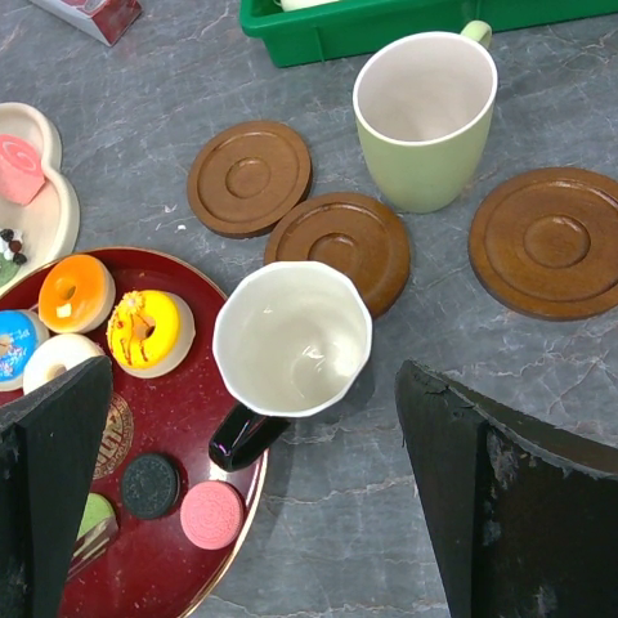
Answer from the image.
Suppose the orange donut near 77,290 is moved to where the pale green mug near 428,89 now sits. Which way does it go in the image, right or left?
Right.

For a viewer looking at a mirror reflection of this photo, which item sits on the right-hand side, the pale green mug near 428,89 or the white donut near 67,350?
The white donut.

